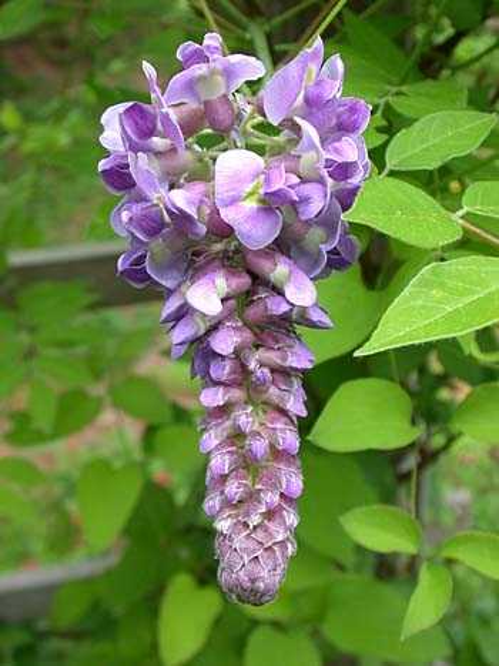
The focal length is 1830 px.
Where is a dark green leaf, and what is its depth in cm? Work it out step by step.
Location: (404, 213)
Opposite edges: (358, 197), (461, 234)
Size in pixels = sqrt((461 - 358)**2 + (234 - 197)**2) = 109 px
Actual size ~ 2.5 cm
Depth = focal length * actual size / size in pixels = 1830 * 2.5 / 109 = 42.0 cm
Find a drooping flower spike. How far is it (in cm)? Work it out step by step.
Location: (240, 264)
Opposite edges: (214, 33), (253, 602)
Size in pixels = sqrt((253 - 214)**2 + (602 - 33)**2) = 570 px
Actual size ~ 12.6 cm
Depth = focal length * actual size / size in pixels = 1830 * 12.6 / 570 = 40.5 cm
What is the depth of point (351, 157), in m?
0.401
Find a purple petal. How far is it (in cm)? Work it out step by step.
Location: (285, 89)
Opposite edges: (270, 120), (304, 52)
Size in pixels = sqrt((304 - 270)**2 + (120 - 52)**2) = 76 px
Actual size ~ 1.7 cm
Depth = focal length * actual size / size in pixels = 1830 * 1.7 / 76 = 40.9 cm
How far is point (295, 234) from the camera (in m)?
0.404
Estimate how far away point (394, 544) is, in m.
0.497
